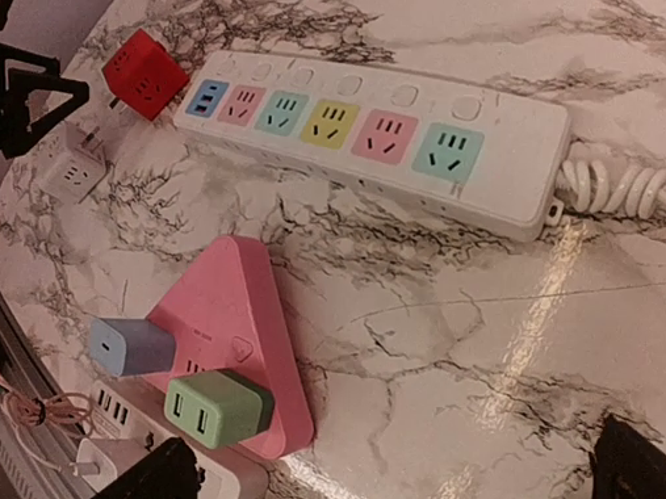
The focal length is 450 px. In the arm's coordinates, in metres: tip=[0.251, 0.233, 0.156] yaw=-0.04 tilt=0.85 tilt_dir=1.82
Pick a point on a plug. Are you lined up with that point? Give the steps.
Plug: at (221, 409)
Where the gripper would land, going straight down: (475, 424)
Error right in the image: about -0.106 m
Error up in the image: about 0.009 m
Image right, in the arm's axes = (cos(yaw), sin(yaw)) = (cos(-0.04), sin(-0.04)) = (0.999, -0.040)
Image up, in the arm's axes = (-sin(yaw), cos(yaw)) = (0.040, 0.999)
Move = error right * image right + error up * image up = -0.106 * (0.999, -0.040) + 0.009 * (0.040, 0.999) = (-0.106, 0.013) m
Target = tip + move = (0.251, 0.233) + (-0.106, 0.013) = (0.145, 0.246) m
Distance to move = sqrt((-0.106)^2 + 0.013^2) = 0.107 m
Lined up (within 0.02 m)? 0.107 >= 0.02, so no
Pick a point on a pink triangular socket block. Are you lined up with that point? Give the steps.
Pink triangular socket block: at (221, 310)
Where the gripper would land, going straight down: (475, 424)
Error right in the image: about -0.138 m
Error up in the image: about 0.066 m
Image right, in the arm's axes = (cos(yaw), sin(yaw)) = (cos(-0.04), sin(-0.04)) = (0.999, -0.040)
Image up, in the arm's axes = (-sin(yaw), cos(yaw)) = (0.040, 0.999)
Move = error right * image right + error up * image up = -0.138 * (0.999, -0.040) + 0.066 * (0.040, 0.999) = (-0.135, 0.071) m
Target = tip + move = (0.251, 0.233) + (-0.135, 0.071) = (0.116, 0.304) m
Distance to move = sqrt((-0.135)^2 + 0.071^2) = 0.153 m
Lined up (within 0.02 m)? 0.153 >= 0.02, so no
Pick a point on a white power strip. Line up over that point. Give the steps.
White power strip: at (466, 152)
Where the gripper would land, going straight down: (475, 424)
Error right in the image: about 0.010 m
Error up in the image: about 0.147 m
Image right, in the arm's axes = (cos(yaw), sin(yaw)) = (cos(-0.04), sin(-0.04)) = (0.999, -0.040)
Image up, in the arm's axes = (-sin(yaw), cos(yaw)) = (0.040, 0.999)
Move = error right * image right + error up * image up = 0.010 * (0.999, -0.040) + 0.147 * (0.040, 0.999) = (0.016, 0.146) m
Target = tip + move = (0.251, 0.233) + (0.016, 0.146) = (0.267, 0.379) m
Distance to move = sqrt(0.016^2 + 0.146^2) = 0.147 m
Already lined up (within 0.02 m)? 0.147 >= 0.02, so no
